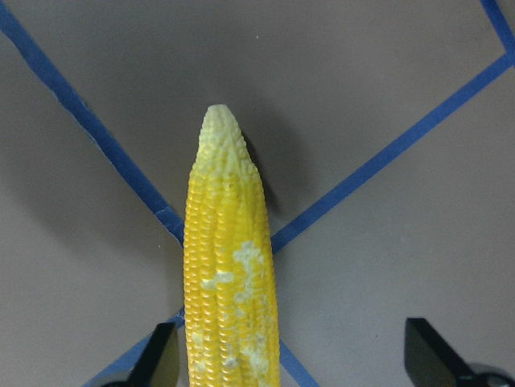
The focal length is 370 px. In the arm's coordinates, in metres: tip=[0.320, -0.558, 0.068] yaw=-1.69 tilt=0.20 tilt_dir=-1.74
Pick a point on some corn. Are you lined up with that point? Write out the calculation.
Corn: at (229, 282)
Spot straight below the gripper: (272, 300)
Gap right in the picture ≈ -0.023 m
Gap up in the picture ≈ 0.013 m
Picture right, in the arm's axes = (cos(yaw), sin(yaw)) = (cos(-1.69), sin(-1.69)) = (-0.119, -0.993)
Picture up, in the arm's axes = (-sin(yaw), cos(yaw)) = (0.993, -0.119)
Move = gap right × picture right + gap up × picture up = -0.023 × (-0.119, -0.993) + 0.013 × (0.993, -0.119) = (0.016, 0.021) m
New position = tip + move = (0.320, -0.558) + (0.016, 0.021) = (0.336, -0.537) m
Distance to move = √(0.016² + 0.021²) = 0.026 m
Lined up (within 0.02 m)? 0.026 ≥ 0.02, so no
